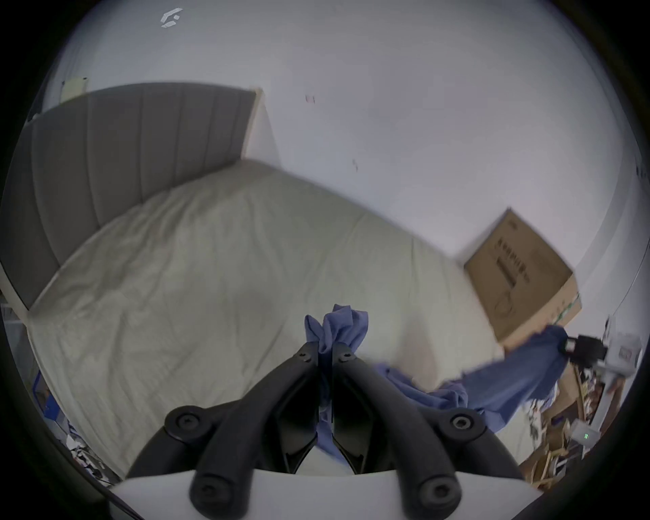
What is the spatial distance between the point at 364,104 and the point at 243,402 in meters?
1.018

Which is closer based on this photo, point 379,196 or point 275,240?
point 275,240

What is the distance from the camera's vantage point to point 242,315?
320mm

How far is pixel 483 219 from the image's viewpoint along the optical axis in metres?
0.865

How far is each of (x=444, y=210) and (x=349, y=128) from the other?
66.1 cm

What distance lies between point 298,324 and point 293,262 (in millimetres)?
167

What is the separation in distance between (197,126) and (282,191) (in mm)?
429

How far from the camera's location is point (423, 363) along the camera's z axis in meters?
0.389

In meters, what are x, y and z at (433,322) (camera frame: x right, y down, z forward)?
(0.335, 0.191, 0.515)

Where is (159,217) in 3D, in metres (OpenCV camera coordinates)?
(-0.446, -0.117, 0.381)

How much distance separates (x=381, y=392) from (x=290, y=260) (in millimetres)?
428

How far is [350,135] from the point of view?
0.790 metres

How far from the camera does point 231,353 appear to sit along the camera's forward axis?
26.2 cm

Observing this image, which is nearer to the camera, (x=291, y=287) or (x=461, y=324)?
(x=291, y=287)

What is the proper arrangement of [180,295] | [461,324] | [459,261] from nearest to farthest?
1. [180,295]
2. [461,324]
3. [459,261]

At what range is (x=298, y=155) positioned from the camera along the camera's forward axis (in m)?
0.893

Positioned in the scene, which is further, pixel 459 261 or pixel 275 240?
pixel 459 261

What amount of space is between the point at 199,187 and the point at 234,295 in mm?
464

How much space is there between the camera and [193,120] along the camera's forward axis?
42.5 centimetres

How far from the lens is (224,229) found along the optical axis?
0.453 metres

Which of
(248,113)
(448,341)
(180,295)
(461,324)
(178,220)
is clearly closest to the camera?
(180,295)

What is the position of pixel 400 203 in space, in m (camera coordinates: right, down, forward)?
(0.399, -0.305, 0.944)

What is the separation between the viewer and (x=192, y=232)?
40.0 cm
